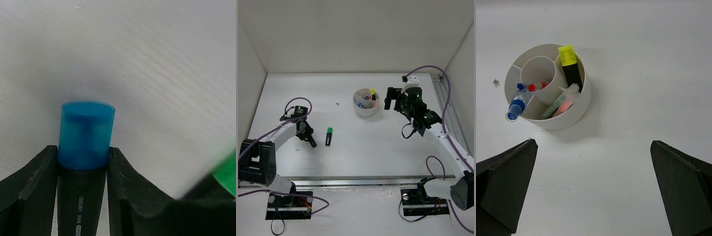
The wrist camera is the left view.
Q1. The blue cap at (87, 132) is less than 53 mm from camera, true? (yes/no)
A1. no

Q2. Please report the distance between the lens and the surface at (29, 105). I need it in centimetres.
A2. About 14.9 cm from the camera.

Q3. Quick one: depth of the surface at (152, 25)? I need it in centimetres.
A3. Roughly 14.7 cm.

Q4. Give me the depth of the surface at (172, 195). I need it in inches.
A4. About 8.0 in from the camera.

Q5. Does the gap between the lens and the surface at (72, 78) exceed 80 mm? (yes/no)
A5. yes

